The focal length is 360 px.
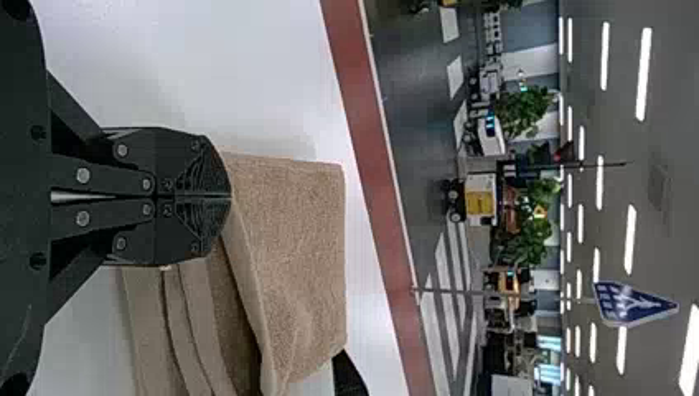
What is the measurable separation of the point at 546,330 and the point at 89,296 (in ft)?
32.95

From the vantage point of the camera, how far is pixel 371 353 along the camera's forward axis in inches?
20.19

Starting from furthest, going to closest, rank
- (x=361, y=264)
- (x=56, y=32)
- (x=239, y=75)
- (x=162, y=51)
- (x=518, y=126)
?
(x=518, y=126), (x=361, y=264), (x=239, y=75), (x=162, y=51), (x=56, y=32)

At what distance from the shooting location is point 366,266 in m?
0.51

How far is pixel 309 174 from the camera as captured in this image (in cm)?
31.2

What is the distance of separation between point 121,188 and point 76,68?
3.81 inches

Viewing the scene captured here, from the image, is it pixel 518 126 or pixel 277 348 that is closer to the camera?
pixel 277 348

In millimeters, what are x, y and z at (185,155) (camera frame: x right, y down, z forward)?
(-79, -20, 171)

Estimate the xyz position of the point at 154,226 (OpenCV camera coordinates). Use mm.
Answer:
(-84, 13, 153)

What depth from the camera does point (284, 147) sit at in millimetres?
347

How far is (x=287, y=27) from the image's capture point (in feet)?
1.17

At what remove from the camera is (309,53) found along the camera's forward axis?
39.1cm

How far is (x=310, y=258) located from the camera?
32.1 centimetres

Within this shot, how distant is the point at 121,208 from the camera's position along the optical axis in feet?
0.46

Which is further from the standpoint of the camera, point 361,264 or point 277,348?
point 361,264

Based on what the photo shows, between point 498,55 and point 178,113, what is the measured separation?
350.79 inches

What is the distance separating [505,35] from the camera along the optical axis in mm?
7737

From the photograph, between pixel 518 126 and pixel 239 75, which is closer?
pixel 239 75

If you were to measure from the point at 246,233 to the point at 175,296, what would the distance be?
58mm

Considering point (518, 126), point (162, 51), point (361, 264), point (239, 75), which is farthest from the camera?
point (518, 126)

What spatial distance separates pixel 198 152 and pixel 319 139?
233mm

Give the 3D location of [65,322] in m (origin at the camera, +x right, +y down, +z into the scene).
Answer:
(-0.149, 0.066, 0.185)

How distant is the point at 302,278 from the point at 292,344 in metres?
0.05
